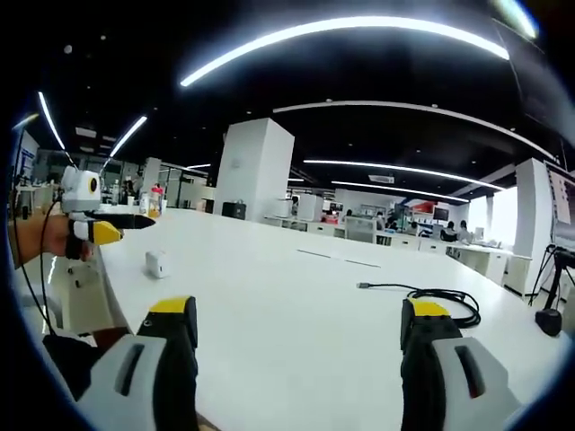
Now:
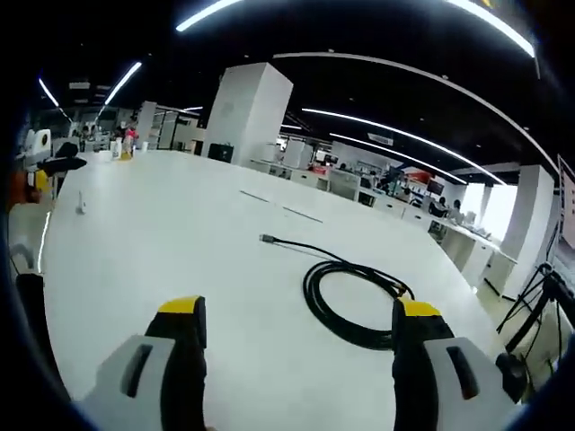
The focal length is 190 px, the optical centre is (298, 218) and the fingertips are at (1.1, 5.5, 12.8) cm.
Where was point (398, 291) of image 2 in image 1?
[460, 298]
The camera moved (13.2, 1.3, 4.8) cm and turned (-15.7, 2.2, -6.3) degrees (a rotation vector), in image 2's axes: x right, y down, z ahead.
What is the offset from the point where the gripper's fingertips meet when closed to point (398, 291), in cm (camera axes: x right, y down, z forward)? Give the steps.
In image 1: (460, 298)
Lens distortion: too large to triangulate
Estimated depth ≈ 29.9 cm
Right of the camera ≈ 18.5 cm
Down from the camera ≈ 13.5 cm
From the fingertips = (right, down, depth) − fingertips = (18.5, 13.5, 29.9) − (1.1, 5.5, 12.8) = (17.4, 8.0, 17.1) cm
Would closing now pinch that exact spot? no
